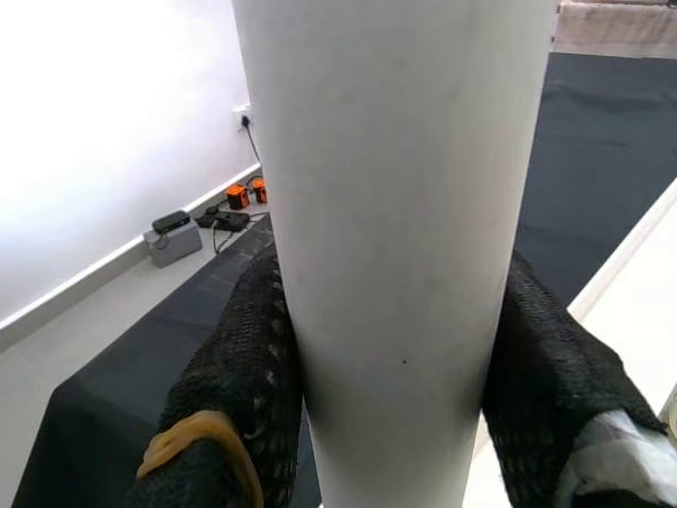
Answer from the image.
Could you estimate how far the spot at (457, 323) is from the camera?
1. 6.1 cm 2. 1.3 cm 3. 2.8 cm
1
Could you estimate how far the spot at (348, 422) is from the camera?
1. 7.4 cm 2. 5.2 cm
1
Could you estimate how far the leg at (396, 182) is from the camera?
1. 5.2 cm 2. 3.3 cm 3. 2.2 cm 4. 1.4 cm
1
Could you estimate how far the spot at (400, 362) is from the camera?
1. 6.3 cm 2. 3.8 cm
1
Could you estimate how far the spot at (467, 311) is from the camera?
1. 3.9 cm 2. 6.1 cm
2
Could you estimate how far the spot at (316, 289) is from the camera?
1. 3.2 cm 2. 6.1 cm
2
